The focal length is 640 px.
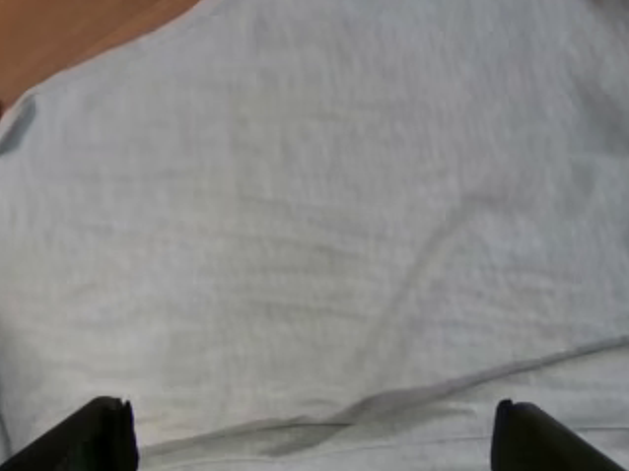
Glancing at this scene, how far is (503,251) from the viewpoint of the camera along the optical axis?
0.240 meters

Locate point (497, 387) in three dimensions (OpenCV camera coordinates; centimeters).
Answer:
(7.0, 5.8, 24.8)

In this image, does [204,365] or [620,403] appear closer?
[620,403]

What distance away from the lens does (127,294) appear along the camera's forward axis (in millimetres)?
351

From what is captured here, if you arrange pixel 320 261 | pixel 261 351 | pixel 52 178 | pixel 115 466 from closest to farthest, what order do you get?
1. pixel 115 466
2. pixel 320 261
3. pixel 261 351
4. pixel 52 178

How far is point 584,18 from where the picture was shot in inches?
8.20

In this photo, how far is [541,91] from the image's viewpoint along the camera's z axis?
223mm

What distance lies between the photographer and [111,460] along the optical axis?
9.3 centimetres

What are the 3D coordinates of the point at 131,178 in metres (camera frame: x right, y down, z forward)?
(-0.098, -0.031, 0.339)

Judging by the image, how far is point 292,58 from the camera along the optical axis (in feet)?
0.911

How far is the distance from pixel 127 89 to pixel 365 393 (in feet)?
0.643

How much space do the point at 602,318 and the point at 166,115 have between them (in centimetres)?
21.9

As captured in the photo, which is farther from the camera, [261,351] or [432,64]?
[261,351]

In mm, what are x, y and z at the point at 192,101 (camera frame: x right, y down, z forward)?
(-60, -66, 311)

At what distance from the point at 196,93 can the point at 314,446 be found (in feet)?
0.573

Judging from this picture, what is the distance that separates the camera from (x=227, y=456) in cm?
32.3

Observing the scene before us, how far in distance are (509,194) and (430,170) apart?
1.26 inches

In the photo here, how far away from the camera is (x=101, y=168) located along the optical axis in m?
0.351

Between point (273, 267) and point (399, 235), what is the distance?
6.6cm

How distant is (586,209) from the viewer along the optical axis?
22.2 cm

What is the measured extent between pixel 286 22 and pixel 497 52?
3.79 inches

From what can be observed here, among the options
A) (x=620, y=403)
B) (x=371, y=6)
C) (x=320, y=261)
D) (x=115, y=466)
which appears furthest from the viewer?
(x=320, y=261)
